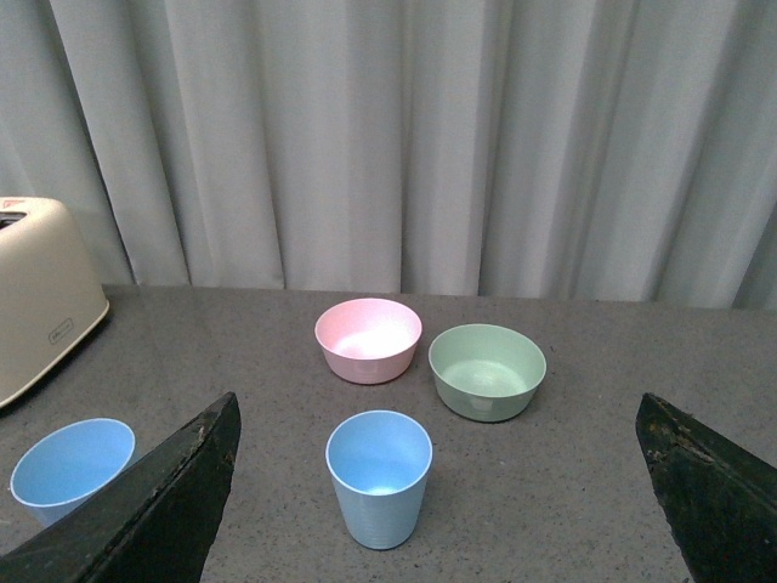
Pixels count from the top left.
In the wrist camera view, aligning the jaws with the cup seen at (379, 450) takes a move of 0.017 m left and 0.239 m down.
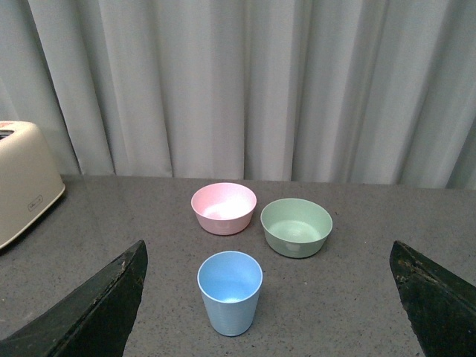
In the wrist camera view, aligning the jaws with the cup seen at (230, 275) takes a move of 0.019 m left and 0.240 m down.
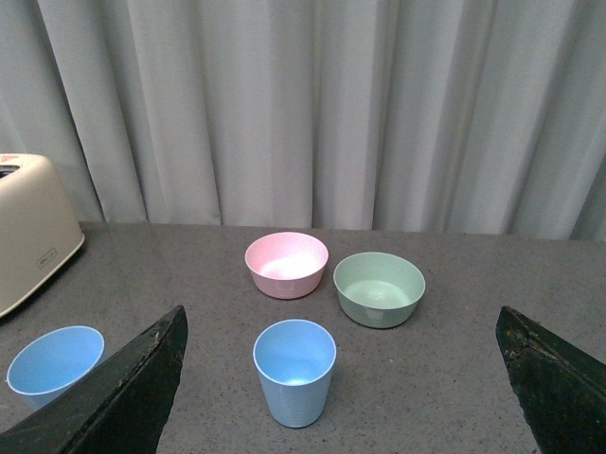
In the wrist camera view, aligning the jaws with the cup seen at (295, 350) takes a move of 0.017 m left and 0.240 m down.
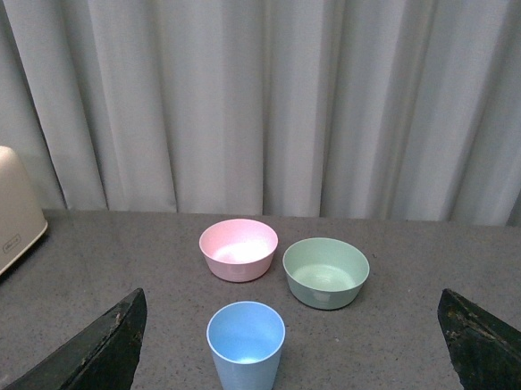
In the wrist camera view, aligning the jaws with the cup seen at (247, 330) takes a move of 0.019 m left and 0.239 m down.
